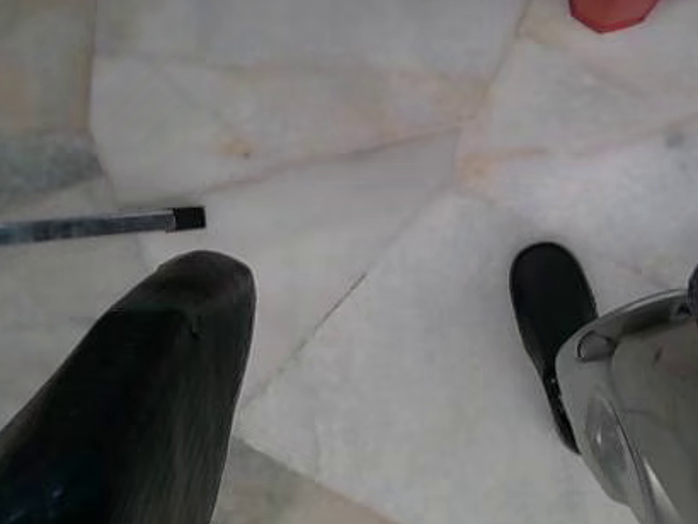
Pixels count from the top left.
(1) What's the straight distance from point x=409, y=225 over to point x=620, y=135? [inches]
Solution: Roughly 8.3 inches in a straight line.
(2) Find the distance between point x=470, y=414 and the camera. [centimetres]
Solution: About 64.9 centimetres from the camera.
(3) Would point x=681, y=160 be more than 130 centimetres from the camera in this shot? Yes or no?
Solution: no
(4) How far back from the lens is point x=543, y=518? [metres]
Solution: It's roughly 0.640 metres from the lens.
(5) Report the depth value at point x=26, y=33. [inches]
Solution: Around 28.5 inches.
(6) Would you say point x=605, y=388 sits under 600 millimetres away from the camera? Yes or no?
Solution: yes
